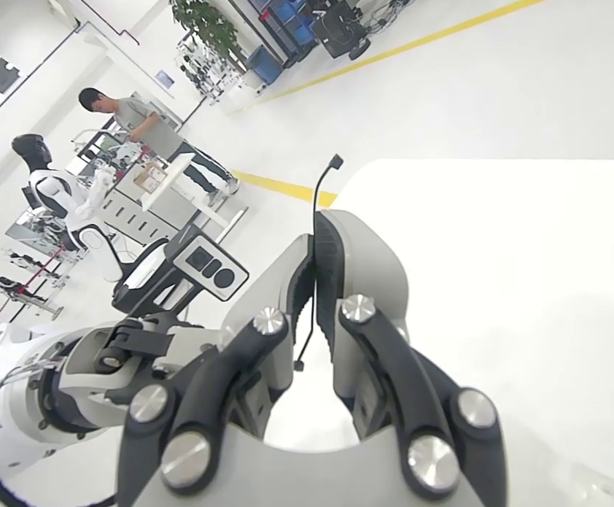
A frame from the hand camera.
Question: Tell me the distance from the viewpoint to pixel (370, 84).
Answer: Looks like 2.59 meters.

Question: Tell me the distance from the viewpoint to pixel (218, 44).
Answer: Looks like 5.27 meters.

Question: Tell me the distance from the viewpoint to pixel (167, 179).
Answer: Looks like 2.58 meters.

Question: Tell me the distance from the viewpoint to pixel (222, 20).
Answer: Looks like 5.00 meters.

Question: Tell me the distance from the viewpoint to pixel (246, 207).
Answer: Looks like 2.86 meters.

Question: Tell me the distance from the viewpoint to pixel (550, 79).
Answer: Looks like 1.32 meters.

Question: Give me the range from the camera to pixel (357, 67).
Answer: The camera is 3.03 meters from pixel (357, 67).

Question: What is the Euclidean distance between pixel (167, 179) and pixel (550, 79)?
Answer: I'd say 2.51 meters.

